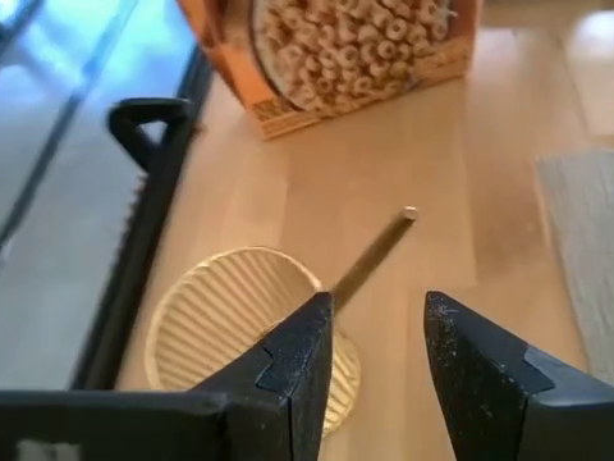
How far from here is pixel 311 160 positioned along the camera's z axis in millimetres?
352

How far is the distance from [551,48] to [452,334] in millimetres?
382

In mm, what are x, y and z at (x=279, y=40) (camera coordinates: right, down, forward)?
(-20, -142, 311)

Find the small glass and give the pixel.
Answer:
(239, 318)

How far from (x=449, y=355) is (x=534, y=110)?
0.313m

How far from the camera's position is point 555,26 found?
368mm

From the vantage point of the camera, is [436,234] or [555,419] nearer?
[555,419]

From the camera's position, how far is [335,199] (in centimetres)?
32.7

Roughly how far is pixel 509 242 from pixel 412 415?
13.2 cm

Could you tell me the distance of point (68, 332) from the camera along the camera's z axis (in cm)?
136.0

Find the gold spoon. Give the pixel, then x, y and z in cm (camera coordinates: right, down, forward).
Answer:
(370, 258), at (4.4, 1.9, 28.6)

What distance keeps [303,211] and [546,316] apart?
18.6 cm

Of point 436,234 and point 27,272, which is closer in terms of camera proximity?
point 436,234

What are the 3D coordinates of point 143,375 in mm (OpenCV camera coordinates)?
(-111, 99, 289)

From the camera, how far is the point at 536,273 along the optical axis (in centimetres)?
26.0

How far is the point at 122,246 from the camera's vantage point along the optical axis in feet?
1.099

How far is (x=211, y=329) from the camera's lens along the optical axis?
21.2 cm

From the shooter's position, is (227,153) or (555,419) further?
(227,153)

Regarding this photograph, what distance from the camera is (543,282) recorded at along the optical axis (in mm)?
256
